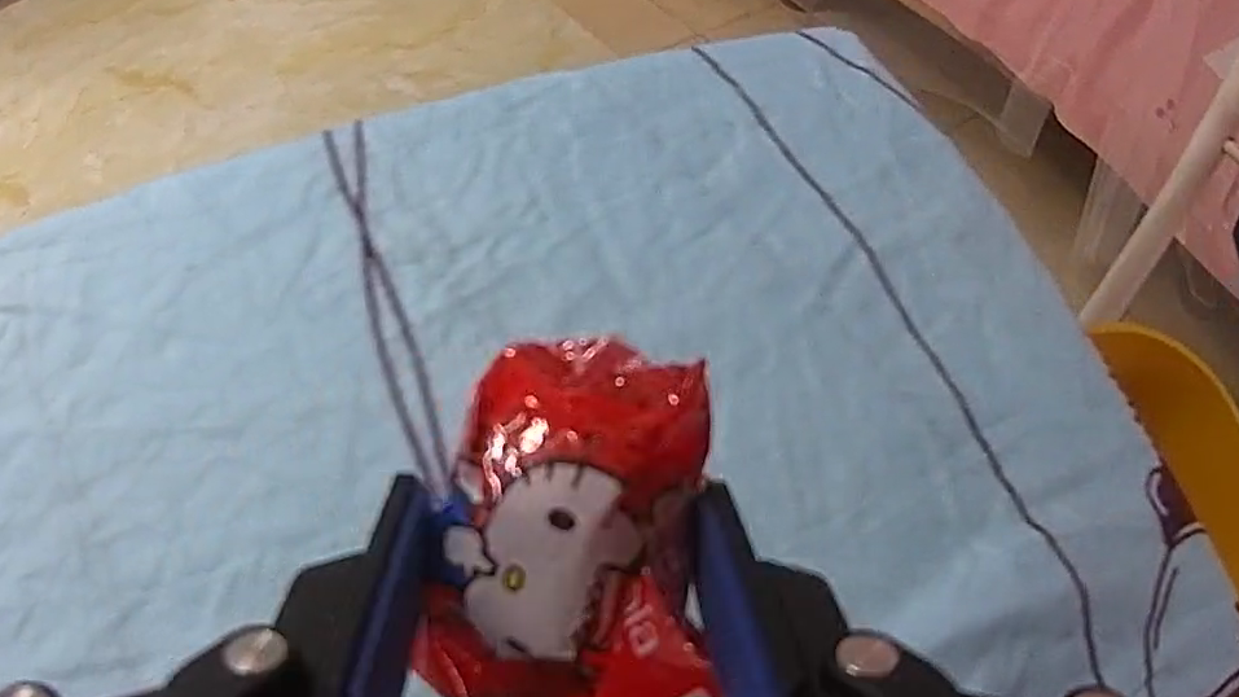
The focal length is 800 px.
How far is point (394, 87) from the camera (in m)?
1.516
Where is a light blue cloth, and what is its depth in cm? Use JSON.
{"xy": [161, 419], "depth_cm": 24.2}
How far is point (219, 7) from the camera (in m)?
1.737
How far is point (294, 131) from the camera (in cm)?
145.0
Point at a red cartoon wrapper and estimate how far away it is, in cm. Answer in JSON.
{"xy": [557, 635], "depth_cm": 10.3}
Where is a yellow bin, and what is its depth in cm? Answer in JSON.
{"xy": [1176, 395], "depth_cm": 38.8}
